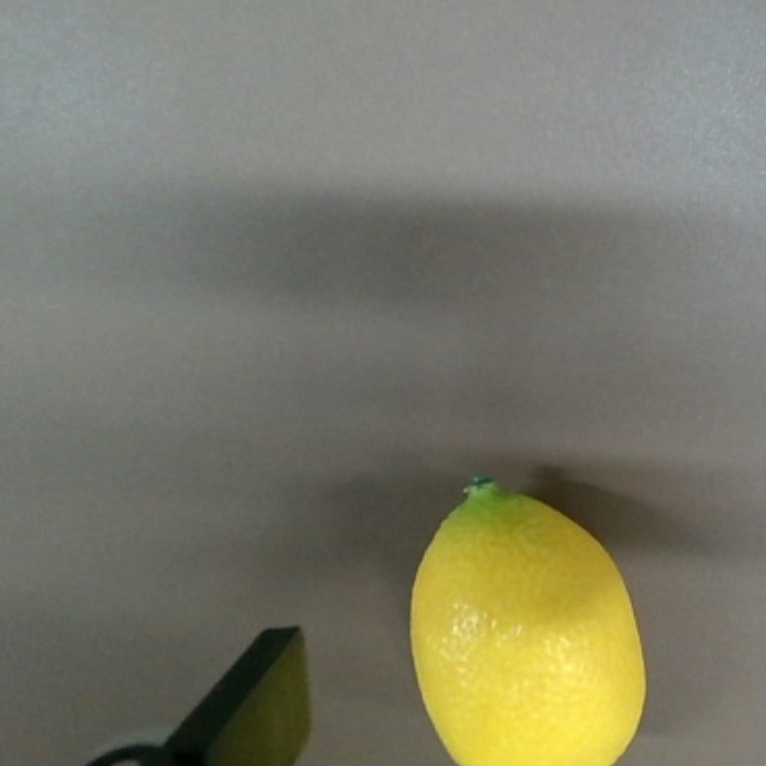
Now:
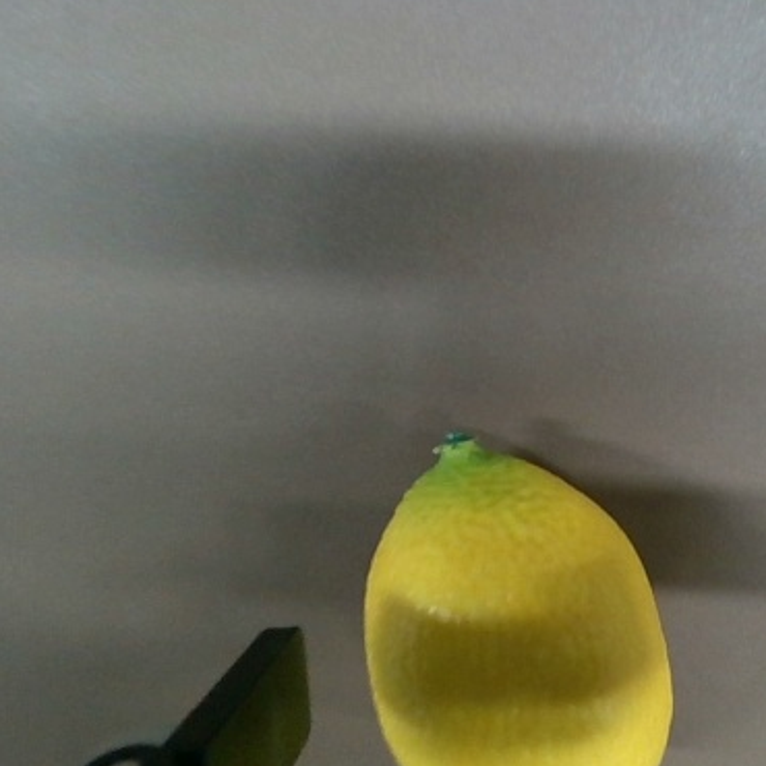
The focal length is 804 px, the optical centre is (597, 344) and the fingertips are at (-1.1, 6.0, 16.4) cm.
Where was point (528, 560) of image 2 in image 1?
[537, 570]
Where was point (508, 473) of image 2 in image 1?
[520, 507]
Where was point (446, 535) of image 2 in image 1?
[475, 552]
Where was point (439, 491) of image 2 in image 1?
[469, 521]
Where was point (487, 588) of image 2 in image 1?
[507, 592]
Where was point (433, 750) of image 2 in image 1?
[462, 714]
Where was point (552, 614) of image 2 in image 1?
[554, 612]
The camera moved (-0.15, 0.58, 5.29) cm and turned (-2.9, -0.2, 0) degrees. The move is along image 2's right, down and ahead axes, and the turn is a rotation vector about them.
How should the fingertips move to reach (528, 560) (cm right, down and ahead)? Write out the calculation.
Same point in image 1: (537, 570)
Lens distortion: small
With the camera's turn undone = (537, 570) rotated by (2.9, 0.2, 0) degrees = (541, 527)
Disparity in y = 527 − 560 = -33 px
Pixels from centre = 527 − 344 = 183 px
Depth = (focal length × move down − pixels from centre × move ahead) ÷ disparity = (804 × 0.58 − 183 × 5.29) ÷ (-33) = (466.32 − 968.07) ÷ (-33) = -501.75 ÷ (-33) = 15.2 cm
Right of the camera = (x − centre x) × depth ÷ focal length = (528 − 597) × 15.2 ÷ 804 = -1.3 cm
Down from the camera = (y − centre y) × depth ÷ focal length = (560 − 344) × 15.2 ÷ 804 = 4.1 cm
Offset = (right, down, depth) − fingertips = (-1.3, 4.1, 15.2) − (-1.1, 6.0, 16.4) = (-0.2, -1.9, -1.2) cm
Would closing now pinch that exact spot? no
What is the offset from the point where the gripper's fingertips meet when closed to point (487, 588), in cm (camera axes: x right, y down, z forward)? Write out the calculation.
Same point in image 1: (507, 592)
Lens distortion: small
With the camera's turn undone = (507, 592) rotated by (2.9, 0.2, 0) degrees = (511, 548)
Disparity in y = 548 − 588 = -40 px
Pixels from centre = 548 − 344 = 204 px
Depth = (focal length × move down − pixels from centre × move ahead) ÷ disparity = (804 × 0.58 − 204 × 5.29) ÷ (-40) = (466.32 − 1079.16) ÷ (-40) = -612.84 ÷ (-40) = 15.3 cm
Right of the camera = (x − centre x) × depth ÷ focal length = (487 − 597) × 15.3 ÷ 804 = -2.1 cm
Down from the camera = (y − centre y) × depth ÷ focal length = (588 − 344) × 15.3 ÷ 804 = 4.6 cm
Offset = (right, down, depth) − fingertips = (-2.1, 4.6, 15.3) − (-1.1, 6.0, 16.4) = (-1.0, -1.4, -1.1) cm
Would closing now pinch that exact spot? maybe
